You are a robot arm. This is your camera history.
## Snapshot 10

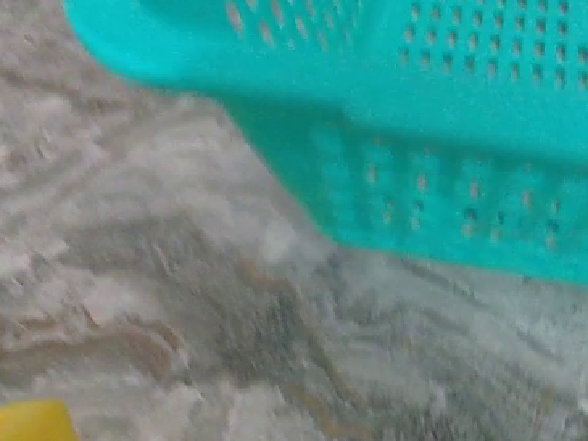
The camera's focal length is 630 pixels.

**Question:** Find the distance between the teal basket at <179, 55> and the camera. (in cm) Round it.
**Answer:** 11

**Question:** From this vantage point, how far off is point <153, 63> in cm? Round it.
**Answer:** 11

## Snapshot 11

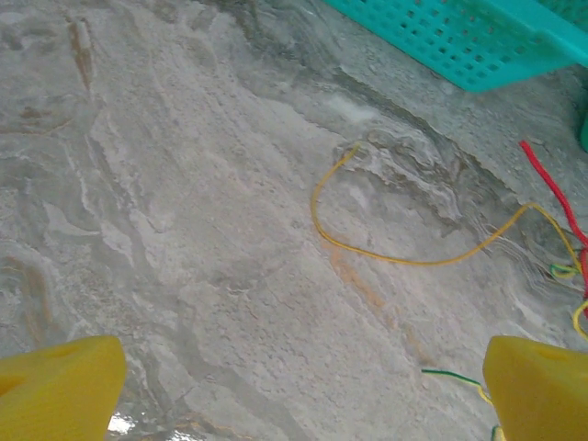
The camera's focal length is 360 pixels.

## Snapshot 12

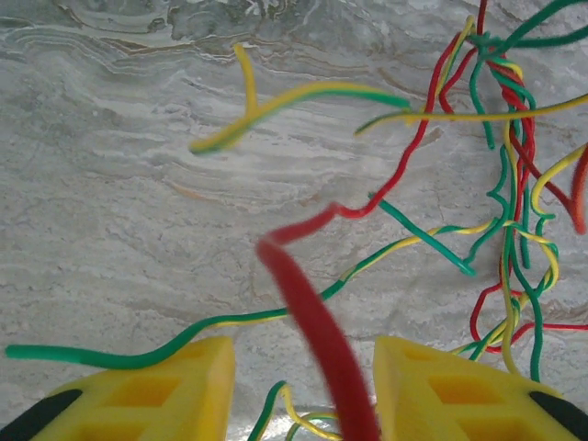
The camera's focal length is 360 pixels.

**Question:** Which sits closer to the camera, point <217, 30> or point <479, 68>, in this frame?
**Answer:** point <217, 30>

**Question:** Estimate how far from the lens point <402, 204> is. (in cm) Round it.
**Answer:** 20

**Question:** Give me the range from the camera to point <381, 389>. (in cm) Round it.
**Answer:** 8

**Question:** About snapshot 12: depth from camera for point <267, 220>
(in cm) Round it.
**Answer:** 18

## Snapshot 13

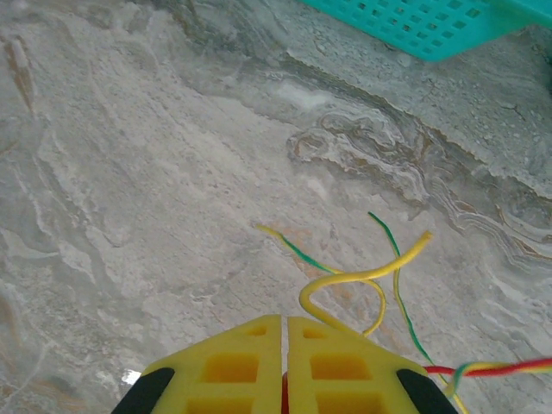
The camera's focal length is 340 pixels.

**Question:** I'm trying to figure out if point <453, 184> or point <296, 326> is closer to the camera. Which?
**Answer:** point <296, 326>

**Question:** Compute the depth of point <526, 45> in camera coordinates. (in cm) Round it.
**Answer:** 25

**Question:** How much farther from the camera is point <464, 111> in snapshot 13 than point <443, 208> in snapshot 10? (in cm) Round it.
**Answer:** 9

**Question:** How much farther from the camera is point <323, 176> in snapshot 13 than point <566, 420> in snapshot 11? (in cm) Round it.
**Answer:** 16

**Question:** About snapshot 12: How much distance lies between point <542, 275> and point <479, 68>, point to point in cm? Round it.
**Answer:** 13

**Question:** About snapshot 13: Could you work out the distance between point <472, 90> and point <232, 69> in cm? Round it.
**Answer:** 18

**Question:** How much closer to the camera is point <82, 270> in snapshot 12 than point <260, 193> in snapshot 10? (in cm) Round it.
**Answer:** 6

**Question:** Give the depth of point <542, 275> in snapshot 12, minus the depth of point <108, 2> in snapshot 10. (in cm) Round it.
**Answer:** 10

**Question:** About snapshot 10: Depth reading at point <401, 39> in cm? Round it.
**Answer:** 26

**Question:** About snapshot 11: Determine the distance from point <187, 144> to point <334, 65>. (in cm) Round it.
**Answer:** 12

